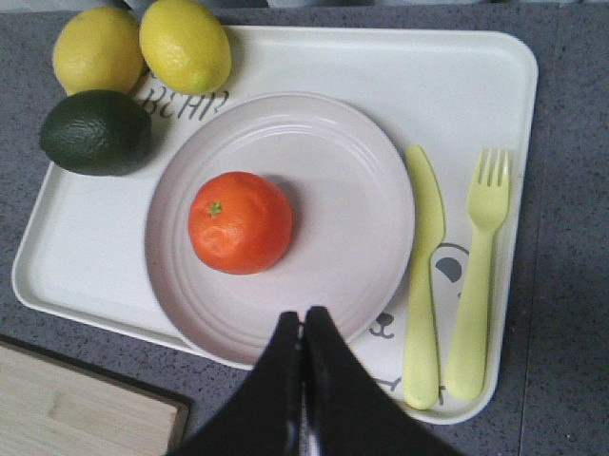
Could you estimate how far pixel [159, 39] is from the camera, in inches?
About 13.6 in.
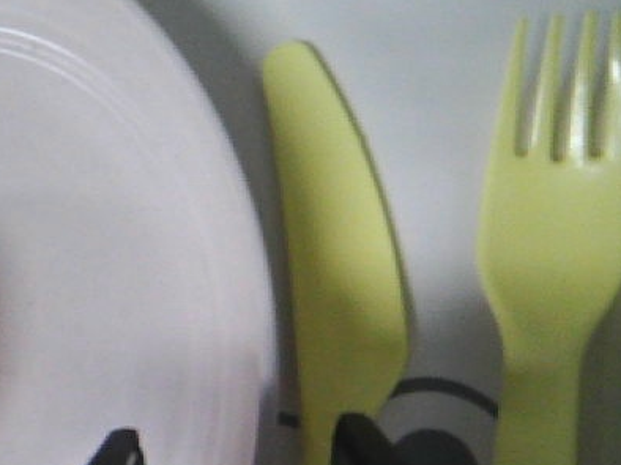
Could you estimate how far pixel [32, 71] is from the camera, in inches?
About 7.3 in.
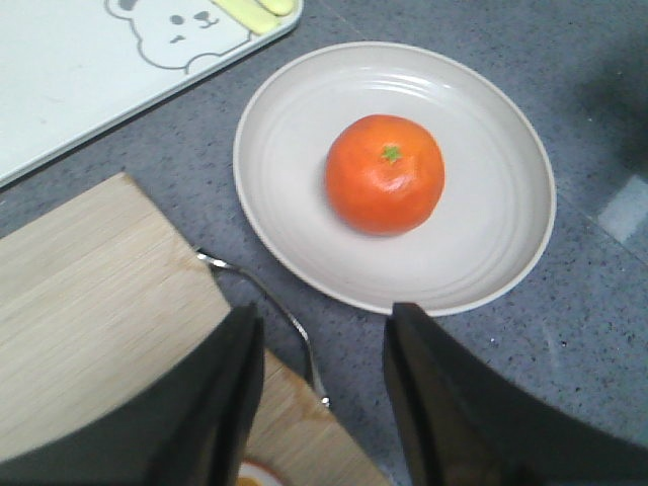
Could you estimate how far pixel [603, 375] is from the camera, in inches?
About 11.3 in.
